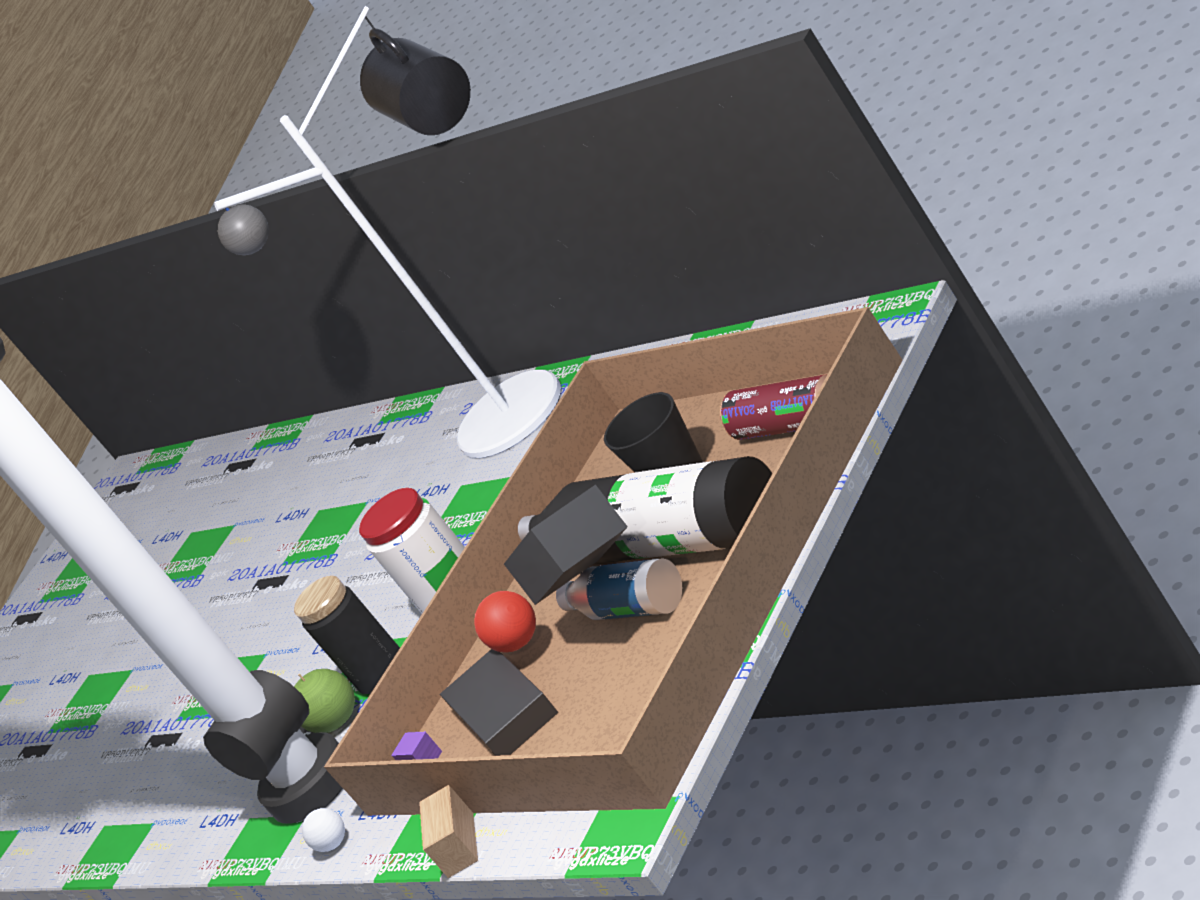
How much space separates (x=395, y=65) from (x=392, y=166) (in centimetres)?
14.6

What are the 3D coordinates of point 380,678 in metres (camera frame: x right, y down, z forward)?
(-0.235, 0.244, 2.609)

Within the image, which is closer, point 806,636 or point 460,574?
point 460,574

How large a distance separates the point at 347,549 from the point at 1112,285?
1354 millimetres

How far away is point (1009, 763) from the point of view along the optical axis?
2.989 meters

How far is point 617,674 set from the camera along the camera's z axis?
238.6 cm

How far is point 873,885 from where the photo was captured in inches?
116.58

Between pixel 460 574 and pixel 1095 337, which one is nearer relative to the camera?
pixel 460 574

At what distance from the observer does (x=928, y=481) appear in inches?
112.23

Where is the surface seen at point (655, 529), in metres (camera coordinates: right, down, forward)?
(0.055, 0.079, 2.432)

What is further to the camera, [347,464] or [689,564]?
[347,464]

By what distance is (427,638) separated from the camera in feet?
8.319

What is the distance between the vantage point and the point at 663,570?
2.408m

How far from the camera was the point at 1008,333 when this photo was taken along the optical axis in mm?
3726

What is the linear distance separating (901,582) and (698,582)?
0.638 metres

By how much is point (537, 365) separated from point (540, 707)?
0.715 meters

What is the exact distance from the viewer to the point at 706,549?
2427mm

